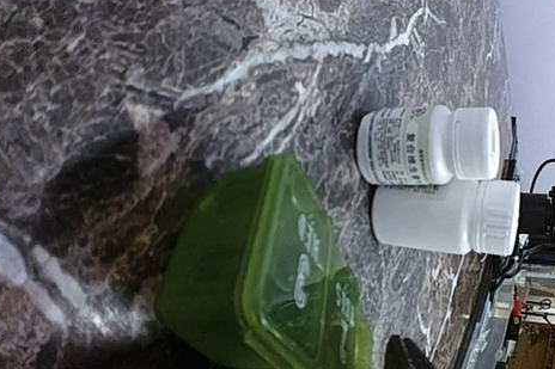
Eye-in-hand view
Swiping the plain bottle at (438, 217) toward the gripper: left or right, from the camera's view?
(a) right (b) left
b
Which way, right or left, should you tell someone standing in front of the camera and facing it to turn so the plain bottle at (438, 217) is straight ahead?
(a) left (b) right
a
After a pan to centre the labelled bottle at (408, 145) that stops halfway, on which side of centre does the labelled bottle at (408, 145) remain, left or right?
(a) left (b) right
b
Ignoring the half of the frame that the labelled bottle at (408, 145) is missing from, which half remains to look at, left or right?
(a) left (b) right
b
